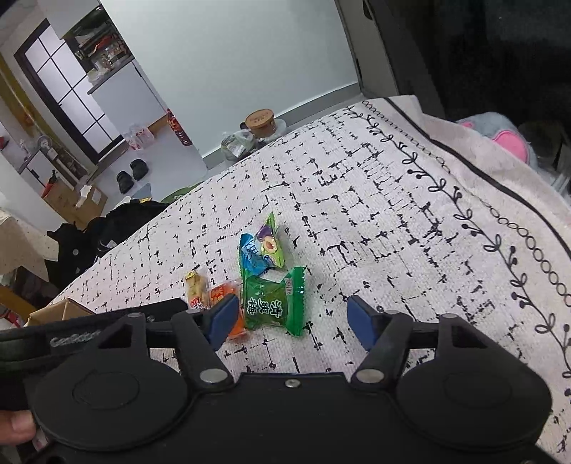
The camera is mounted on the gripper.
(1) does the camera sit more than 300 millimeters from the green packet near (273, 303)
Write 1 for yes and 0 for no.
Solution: 0
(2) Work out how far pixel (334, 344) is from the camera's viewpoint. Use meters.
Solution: Roughly 0.189 meters.
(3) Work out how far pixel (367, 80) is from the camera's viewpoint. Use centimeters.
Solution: Roughly 115.3 centimeters.
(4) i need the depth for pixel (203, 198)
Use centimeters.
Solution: Roughly 36.4 centimeters.
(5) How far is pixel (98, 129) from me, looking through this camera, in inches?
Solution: Roughly 88.6 inches.
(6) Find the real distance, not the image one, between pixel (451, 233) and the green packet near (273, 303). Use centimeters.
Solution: Roughly 15.4 centimeters.
